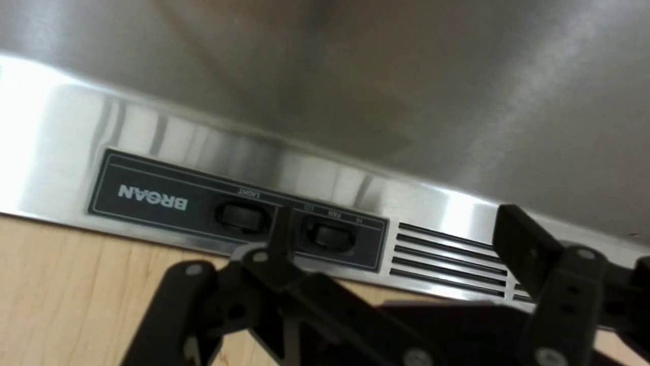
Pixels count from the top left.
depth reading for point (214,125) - 7.1 in
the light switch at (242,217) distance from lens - 7.2 in
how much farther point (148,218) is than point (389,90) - 0.9 in
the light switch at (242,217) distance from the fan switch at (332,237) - 1.9 in
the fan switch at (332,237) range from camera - 7.6 in
